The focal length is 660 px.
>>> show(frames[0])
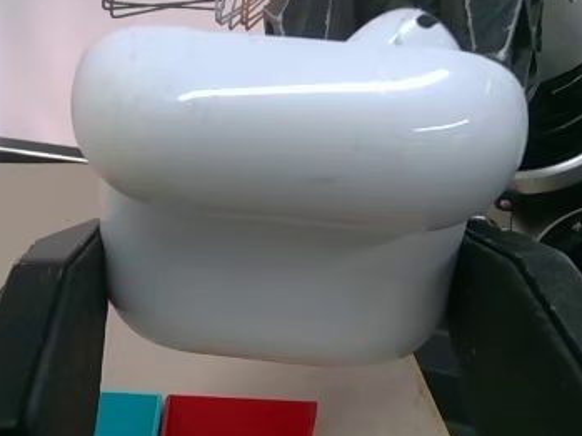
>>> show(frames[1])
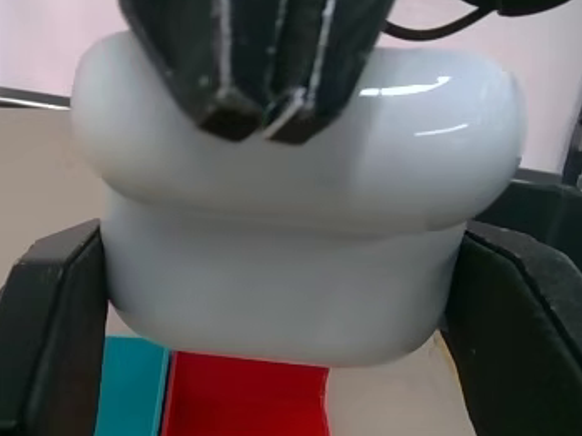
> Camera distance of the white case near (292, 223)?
approximately 3.1 inches
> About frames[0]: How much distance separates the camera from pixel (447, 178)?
approximately 2.9 inches
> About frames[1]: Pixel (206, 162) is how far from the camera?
approximately 2.9 inches
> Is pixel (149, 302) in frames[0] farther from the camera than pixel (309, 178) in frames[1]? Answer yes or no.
yes
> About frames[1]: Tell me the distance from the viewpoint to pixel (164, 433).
approximately 10.2 inches
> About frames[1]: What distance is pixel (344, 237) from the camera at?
approximately 3.3 inches
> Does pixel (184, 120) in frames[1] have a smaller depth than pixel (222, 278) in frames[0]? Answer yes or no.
yes
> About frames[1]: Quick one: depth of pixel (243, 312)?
approximately 3.6 inches
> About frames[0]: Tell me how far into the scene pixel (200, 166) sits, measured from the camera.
approximately 2.9 inches
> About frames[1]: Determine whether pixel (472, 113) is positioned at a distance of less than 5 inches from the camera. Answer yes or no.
yes
